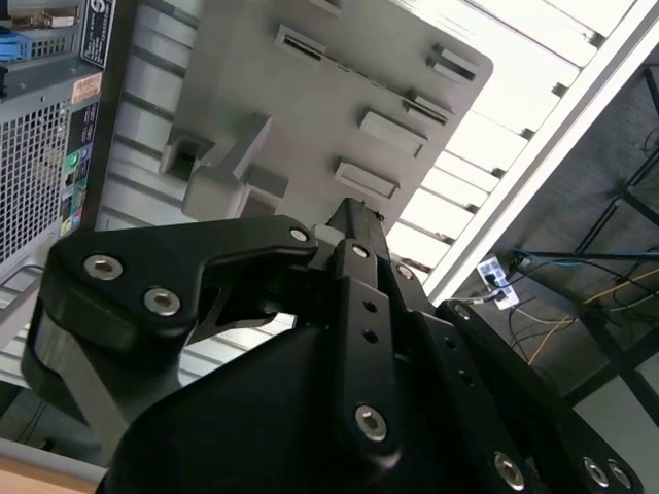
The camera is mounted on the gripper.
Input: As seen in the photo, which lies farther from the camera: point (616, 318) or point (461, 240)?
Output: Point (616, 318).
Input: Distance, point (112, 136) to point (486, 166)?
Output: About 32.5 cm.
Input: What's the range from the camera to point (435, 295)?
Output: About 44.0 cm.
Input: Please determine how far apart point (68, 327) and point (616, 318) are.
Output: About 176.8 cm.
